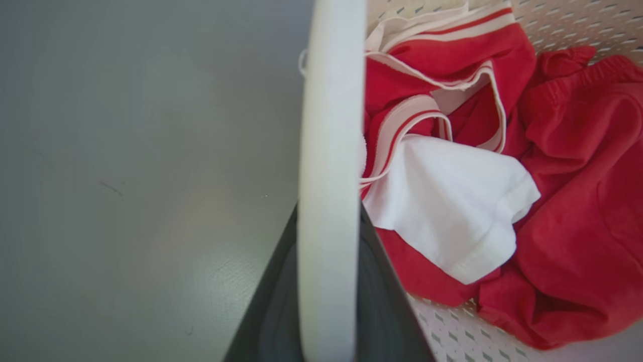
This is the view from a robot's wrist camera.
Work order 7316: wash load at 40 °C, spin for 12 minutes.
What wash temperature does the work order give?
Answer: 40 °C
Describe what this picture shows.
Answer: Red and white clothes lie in a light-colored perforated basket beside a plain grey surface, with a blurry white bar running down the middle.
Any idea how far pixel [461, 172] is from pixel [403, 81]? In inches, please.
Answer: 2.4
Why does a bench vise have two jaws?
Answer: The jaws press together to hold a workpiece still while someone works on it.
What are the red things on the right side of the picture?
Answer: Pieces of clothing or fabric
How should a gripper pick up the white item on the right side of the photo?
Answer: Pinch a loose fold and lift it slowly so it doesn't drag other pieces along.
